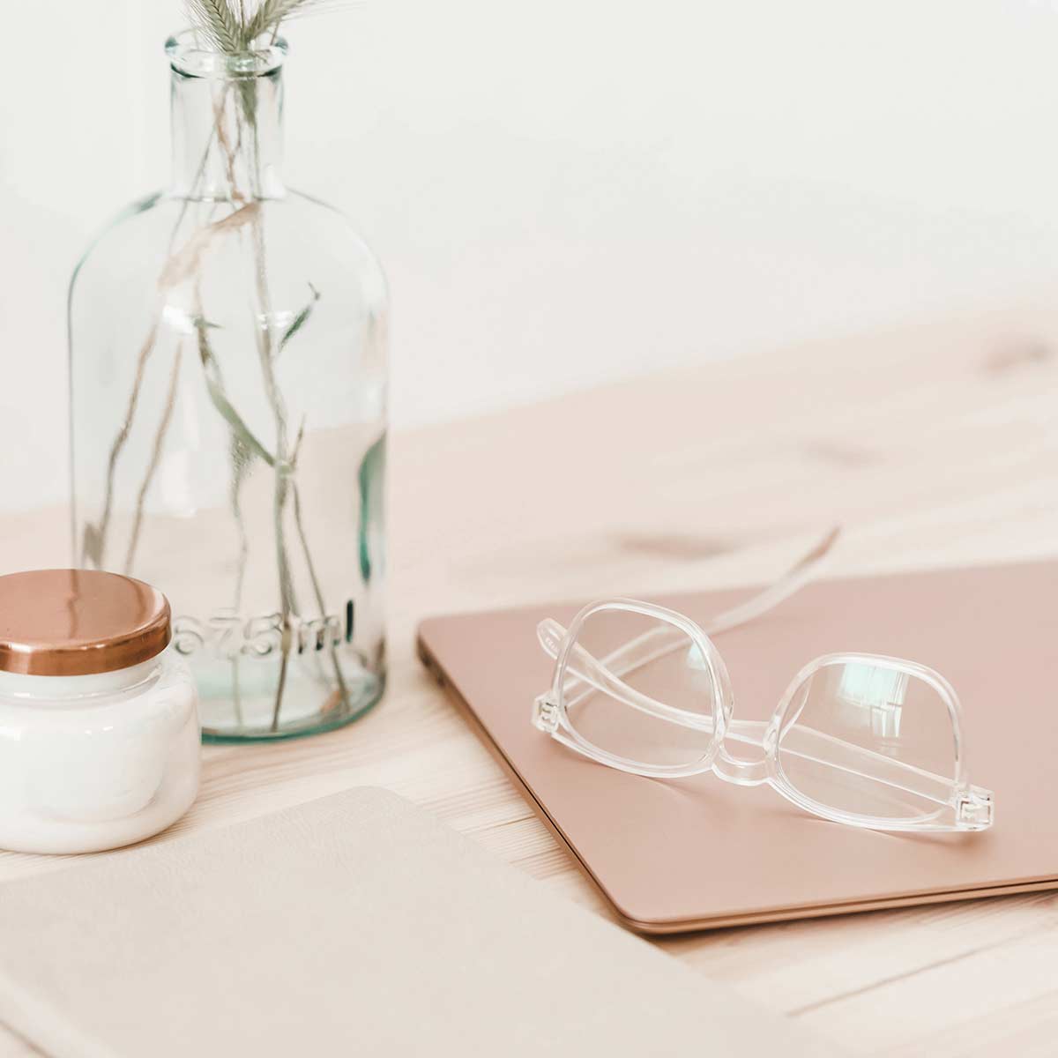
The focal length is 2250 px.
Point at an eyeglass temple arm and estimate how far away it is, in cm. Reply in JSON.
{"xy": [718, 625], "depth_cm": 71.3}
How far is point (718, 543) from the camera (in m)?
0.823
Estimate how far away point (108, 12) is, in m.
0.850
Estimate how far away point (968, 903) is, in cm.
56.6
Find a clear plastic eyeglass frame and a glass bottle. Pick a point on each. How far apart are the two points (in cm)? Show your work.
Clear plastic eyeglass frame: at (757, 734), depth ≈ 62.7 cm
Glass bottle: at (238, 413), depth ≈ 61.9 cm
Offset in the image plane ≈ 16.9 cm
Depth offset = 62.7 − 61.9 = 0.8 cm
Total distance = √(offset in the image plane² + depth offset²) = √(16.9² + 0.8²) = 16.9 cm
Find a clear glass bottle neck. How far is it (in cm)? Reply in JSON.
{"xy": [227, 137], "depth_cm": 61.4}
